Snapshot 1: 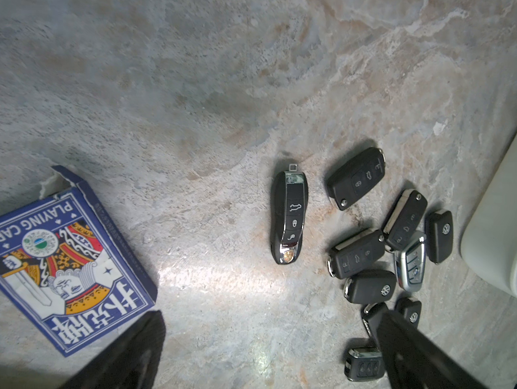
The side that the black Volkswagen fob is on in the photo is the right.
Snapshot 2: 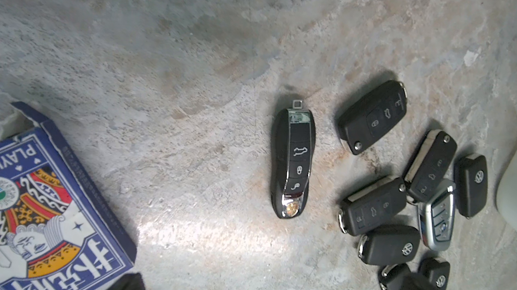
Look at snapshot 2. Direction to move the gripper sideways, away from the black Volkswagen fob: left.
